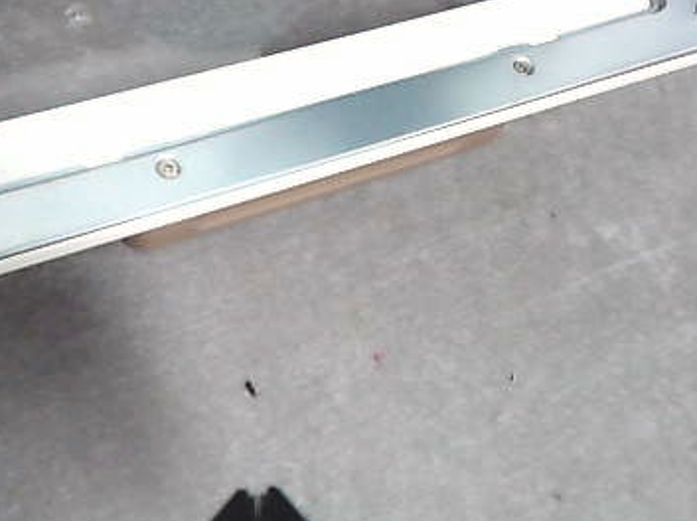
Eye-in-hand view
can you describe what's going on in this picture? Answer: a long, shiny metal rail with white edges and screws in it runs at a slant across the upper part of the view. below it is a mostly bare grey surface with a few small specks on it.
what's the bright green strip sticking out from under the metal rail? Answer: that strip is brown, not green.
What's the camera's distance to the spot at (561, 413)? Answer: Its depth is about 303 millimeters.
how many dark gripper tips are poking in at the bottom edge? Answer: there are two gripper tips at the bottom.
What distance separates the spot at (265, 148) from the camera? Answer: Around 252 millimeters.
